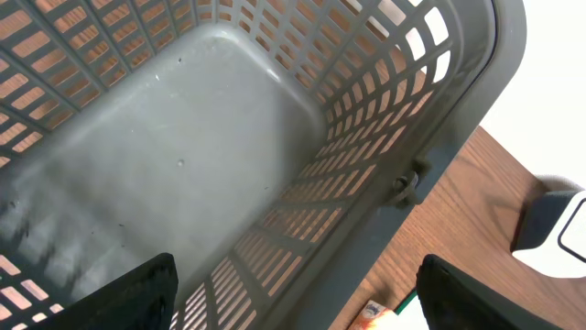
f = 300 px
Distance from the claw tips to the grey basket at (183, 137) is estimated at 310 mm.
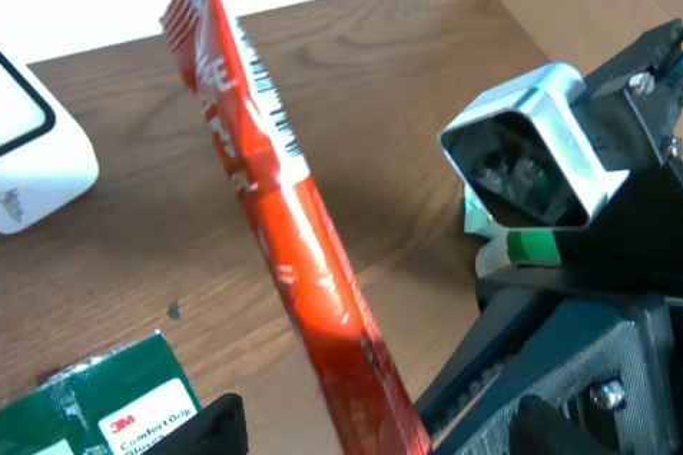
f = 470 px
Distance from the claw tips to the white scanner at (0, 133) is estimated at 367 mm.
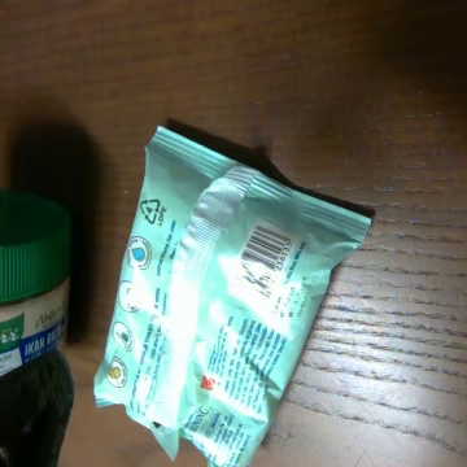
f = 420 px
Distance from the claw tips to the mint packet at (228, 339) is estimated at 59 mm.
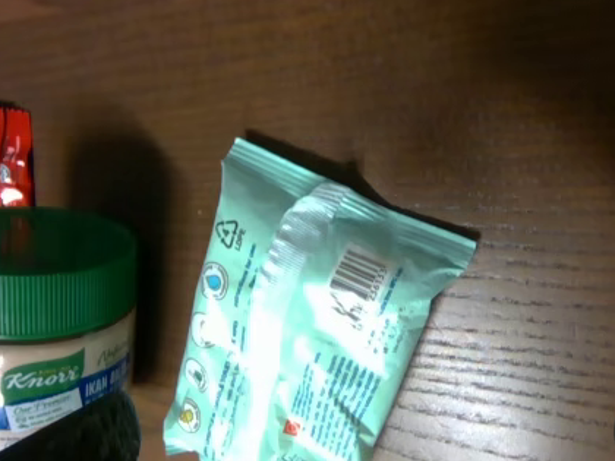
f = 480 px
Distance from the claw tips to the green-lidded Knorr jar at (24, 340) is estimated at 123 mm.
